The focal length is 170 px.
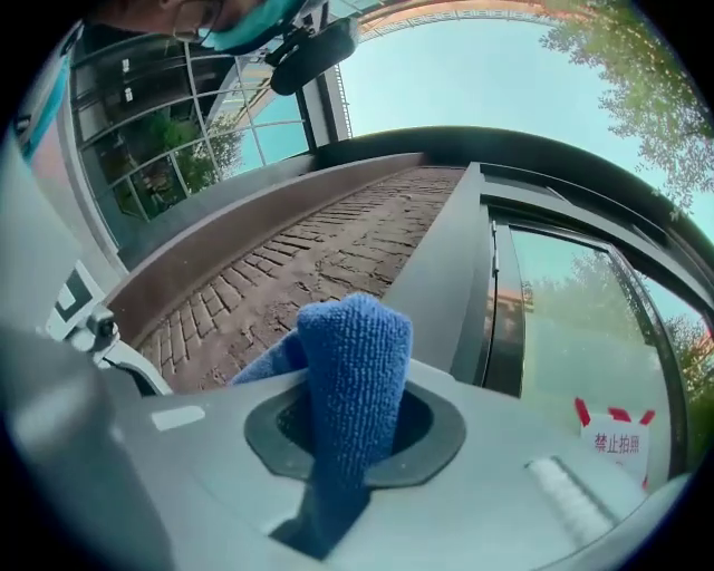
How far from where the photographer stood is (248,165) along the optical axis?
3.10 meters

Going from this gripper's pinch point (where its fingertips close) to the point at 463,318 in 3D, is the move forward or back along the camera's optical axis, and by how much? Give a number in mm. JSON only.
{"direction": "forward", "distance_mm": 96}

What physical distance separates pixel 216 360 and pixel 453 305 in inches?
21.29

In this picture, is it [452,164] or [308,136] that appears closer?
[452,164]

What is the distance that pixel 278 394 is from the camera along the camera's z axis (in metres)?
0.06

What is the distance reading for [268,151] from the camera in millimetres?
3280

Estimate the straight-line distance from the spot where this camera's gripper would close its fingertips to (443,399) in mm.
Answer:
64

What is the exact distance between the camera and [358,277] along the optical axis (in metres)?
0.50

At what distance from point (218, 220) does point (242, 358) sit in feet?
2.30

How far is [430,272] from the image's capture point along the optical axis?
28.4 centimetres

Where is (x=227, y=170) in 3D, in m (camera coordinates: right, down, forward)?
(-2.944, -2.505, 2.788)

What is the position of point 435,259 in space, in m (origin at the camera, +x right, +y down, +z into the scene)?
(0.149, -0.044, 0.310)

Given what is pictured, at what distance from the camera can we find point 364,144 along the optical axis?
10.714ft

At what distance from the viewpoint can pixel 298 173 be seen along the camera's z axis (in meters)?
3.73

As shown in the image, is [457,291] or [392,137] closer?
[457,291]

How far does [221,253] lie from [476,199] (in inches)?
46.59

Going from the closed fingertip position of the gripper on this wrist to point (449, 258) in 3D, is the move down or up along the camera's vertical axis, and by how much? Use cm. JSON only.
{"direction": "up", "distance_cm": 10.0}

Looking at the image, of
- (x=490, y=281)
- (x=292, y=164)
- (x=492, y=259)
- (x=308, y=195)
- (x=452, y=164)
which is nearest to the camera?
(x=490, y=281)

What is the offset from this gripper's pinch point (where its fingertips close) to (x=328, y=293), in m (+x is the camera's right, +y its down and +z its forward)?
(-0.077, -0.020, 0.357)

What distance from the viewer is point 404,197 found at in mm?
1066

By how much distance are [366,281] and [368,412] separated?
416mm

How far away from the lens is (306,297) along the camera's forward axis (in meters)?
0.47

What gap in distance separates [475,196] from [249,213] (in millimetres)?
1087

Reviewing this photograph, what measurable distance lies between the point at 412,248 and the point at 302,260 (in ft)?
1.33

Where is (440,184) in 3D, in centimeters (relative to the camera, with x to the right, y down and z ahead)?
(71.8, -86.2, 128.8)

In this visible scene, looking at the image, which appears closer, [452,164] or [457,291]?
[457,291]

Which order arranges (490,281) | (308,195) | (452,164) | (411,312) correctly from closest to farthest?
(411,312) → (490,281) → (308,195) → (452,164)
